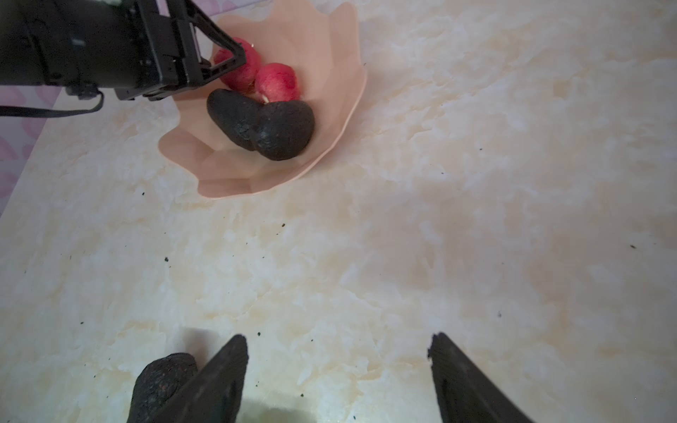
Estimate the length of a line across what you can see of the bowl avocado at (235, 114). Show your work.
True size ≈ 4.8 cm
Opposite edges: (226, 135), (244, 95)
Apparent size = sqrt((244 - 226)^2 + (135 - 95)^2) = 44 px
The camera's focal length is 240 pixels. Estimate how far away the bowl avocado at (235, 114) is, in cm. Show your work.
Distance = focal length * true size / apparent size = 240 * 4.8 / 44 = 26.2 cm
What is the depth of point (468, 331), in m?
0.198
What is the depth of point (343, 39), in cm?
25.8
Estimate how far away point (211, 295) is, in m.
0.271
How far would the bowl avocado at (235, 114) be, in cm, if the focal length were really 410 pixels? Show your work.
Distance = focal length * true size / apparent size = 410 * 4.8 / 44 = 44.7 cm
